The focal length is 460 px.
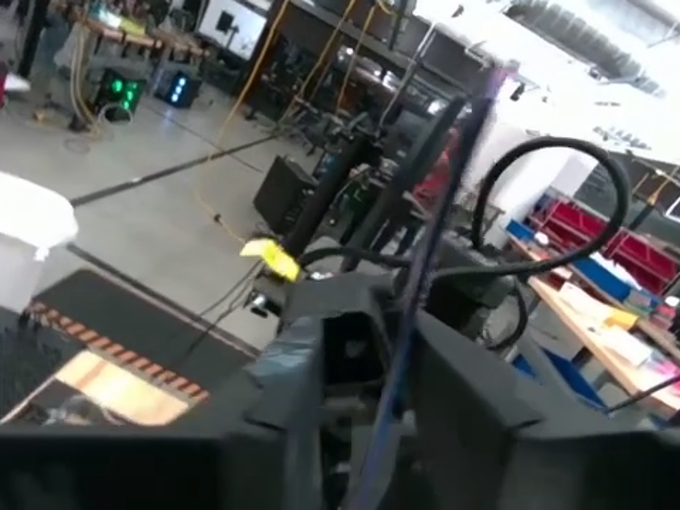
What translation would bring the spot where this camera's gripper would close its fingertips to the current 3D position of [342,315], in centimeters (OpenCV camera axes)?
(-0.4, 0.7, 10.0)

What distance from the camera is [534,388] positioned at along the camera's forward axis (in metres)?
0.070

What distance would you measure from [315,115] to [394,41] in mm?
1294

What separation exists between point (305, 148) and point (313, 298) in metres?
6.066

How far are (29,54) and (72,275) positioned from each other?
2.675 m

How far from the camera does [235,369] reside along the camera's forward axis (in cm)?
225.5

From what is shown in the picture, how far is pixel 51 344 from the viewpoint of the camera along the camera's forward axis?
109.4 centimetres

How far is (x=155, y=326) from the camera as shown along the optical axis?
220.2cm

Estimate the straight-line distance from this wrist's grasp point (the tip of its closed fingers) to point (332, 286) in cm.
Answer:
11.6

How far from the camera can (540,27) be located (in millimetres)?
3834

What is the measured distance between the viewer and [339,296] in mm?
218

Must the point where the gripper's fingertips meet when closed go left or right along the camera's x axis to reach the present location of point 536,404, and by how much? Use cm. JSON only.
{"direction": "right", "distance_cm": 2.3}

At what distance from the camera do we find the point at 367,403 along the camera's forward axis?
0.217 meters

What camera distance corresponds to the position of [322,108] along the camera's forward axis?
564.1cm

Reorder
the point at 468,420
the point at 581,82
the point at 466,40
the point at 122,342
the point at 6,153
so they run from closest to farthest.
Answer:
the point at 468,420
the point at 122,342
the point at 6,153
the point at 581,82
the point at 466,40

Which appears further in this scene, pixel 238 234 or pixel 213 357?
pixel 238 234

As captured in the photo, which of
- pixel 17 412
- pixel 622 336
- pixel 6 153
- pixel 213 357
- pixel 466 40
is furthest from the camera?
pixel 466 40

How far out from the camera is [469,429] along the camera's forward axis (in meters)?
0.070

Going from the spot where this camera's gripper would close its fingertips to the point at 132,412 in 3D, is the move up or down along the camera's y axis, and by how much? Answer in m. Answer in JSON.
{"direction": "down", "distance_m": 0.235}

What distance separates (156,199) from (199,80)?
2873 millimetres

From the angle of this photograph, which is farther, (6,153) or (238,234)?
(238,234)

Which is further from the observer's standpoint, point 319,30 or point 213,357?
point 319,30

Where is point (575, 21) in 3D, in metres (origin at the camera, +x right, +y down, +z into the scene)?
(1.888, -1.871, 3.769)

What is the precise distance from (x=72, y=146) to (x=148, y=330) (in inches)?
87.96

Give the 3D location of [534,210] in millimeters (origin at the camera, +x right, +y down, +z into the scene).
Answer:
(2583, -593, 6239)

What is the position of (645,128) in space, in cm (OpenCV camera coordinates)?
(287.9, -119.8, 446.2)

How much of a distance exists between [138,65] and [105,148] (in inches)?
59.50
